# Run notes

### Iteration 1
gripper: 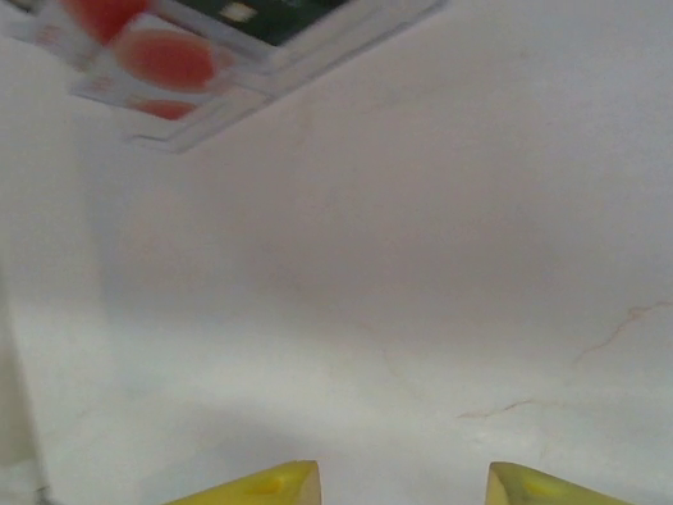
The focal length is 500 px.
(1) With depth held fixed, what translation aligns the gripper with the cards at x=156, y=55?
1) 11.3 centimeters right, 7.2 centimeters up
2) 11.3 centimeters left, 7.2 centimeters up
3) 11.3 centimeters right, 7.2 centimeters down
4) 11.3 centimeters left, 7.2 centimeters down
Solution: 2)

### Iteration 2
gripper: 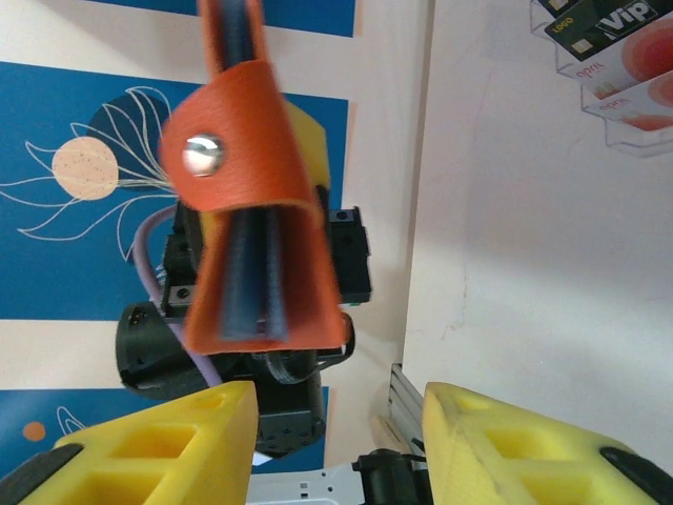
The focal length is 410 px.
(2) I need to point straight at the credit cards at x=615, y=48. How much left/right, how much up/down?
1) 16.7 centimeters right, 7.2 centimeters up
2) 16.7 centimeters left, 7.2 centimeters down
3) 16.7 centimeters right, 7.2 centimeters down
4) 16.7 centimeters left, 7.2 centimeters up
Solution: 1)
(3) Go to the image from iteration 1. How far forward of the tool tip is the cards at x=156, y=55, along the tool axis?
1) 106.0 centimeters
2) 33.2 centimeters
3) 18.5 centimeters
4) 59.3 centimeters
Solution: 3)
